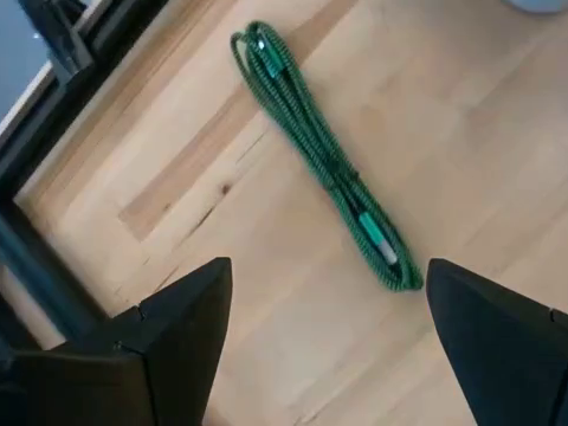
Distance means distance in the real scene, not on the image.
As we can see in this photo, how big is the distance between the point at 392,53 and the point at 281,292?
0.150 m

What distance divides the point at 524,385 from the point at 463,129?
0.164 meters

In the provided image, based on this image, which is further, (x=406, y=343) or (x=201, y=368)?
(x=406, y=343)

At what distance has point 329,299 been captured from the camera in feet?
0.713

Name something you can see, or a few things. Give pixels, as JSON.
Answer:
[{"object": "green cable", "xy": [321, 168]}]

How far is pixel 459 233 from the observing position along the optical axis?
0.202 meters

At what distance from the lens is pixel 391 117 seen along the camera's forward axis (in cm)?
21.3

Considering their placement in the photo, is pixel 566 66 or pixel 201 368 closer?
pixel 201 368

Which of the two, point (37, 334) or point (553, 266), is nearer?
point (553, 266)

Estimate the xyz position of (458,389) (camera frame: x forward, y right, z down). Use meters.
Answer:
(0.199, 0.093, 0.095)

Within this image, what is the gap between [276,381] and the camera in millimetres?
223

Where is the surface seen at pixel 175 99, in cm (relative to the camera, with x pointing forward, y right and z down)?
(24.3, -6.8, -7.1)

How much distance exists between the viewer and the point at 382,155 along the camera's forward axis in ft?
0.699

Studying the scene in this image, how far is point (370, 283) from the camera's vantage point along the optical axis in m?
0.212

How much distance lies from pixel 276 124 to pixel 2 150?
0.184 meters

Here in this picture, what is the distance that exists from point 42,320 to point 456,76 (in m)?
0.290

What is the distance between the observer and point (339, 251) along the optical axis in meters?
0.217

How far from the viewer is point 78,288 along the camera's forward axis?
25.4cm
